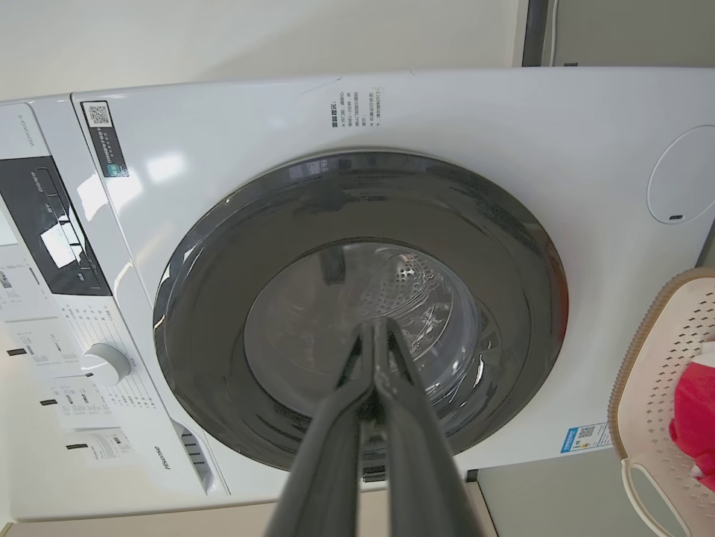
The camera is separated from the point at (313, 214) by 34 centimetres.
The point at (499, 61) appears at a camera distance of 55 centimetres.
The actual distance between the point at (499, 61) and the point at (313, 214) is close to 43 centimetres.
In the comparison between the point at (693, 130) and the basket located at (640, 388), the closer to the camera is the point at (693, 130).
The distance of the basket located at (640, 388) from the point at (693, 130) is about 30 centimetres.
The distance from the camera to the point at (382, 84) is 33 centimetres.
